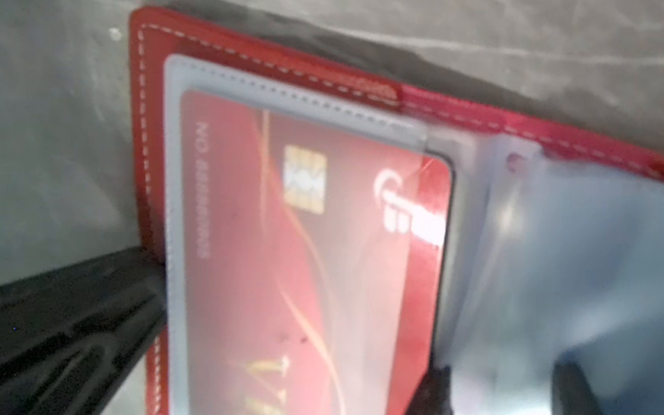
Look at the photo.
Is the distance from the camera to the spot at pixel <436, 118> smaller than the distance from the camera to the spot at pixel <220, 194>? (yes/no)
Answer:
Yes.
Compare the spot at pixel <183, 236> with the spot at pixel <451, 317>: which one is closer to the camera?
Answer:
spot at pixel <451, 317>
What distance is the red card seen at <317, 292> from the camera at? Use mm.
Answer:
112
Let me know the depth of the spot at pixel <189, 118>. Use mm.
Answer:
114
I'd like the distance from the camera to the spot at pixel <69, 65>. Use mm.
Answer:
131
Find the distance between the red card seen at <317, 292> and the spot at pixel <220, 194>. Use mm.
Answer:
27
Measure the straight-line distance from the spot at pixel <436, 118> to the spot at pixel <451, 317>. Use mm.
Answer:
36
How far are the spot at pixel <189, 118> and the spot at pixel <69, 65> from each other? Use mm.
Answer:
35
